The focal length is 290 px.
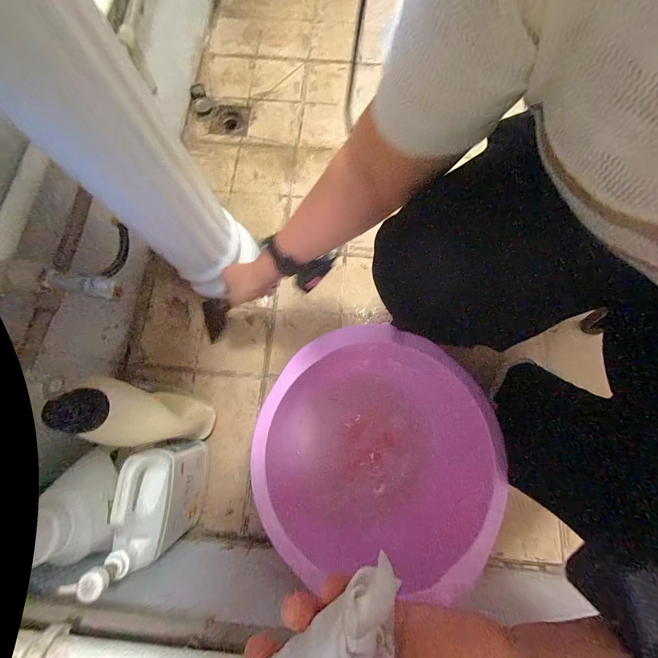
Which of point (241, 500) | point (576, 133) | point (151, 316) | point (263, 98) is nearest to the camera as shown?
point (576, 133)

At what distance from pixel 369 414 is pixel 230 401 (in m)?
0.280

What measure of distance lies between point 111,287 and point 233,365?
11.44 inches

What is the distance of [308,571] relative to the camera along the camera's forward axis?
383mm

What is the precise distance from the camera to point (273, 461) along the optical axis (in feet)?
1.612

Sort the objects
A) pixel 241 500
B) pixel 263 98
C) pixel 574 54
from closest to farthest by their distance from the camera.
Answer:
pixel 574 54 < pixel 241 500 < pixel 263 98

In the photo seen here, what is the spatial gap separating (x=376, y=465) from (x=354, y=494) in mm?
63

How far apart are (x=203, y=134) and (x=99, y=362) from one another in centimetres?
60.7

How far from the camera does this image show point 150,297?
25.39 inches

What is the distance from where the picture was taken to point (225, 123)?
2.516 feet

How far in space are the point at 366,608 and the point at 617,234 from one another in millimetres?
249

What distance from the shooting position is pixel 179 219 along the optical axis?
0.432m

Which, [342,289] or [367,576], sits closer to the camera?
[367,576]

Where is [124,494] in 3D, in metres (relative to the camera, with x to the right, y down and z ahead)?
(-0.249, 0.202, 0.359)

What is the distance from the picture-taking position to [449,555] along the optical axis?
1.297 ft

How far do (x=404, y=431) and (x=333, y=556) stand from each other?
8.98 inches

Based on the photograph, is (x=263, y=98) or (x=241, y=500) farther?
(x=263, y=98)

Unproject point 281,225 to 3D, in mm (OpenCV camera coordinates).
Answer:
(-114, -247, 704)

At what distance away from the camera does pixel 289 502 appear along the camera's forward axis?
45.5cm

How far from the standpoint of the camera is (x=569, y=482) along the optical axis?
29.3 centimetres

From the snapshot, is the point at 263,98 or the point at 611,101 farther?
the point at 263,98

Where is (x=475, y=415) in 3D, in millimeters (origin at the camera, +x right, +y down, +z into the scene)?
(256, 151, 514)

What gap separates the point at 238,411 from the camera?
0.594 meters
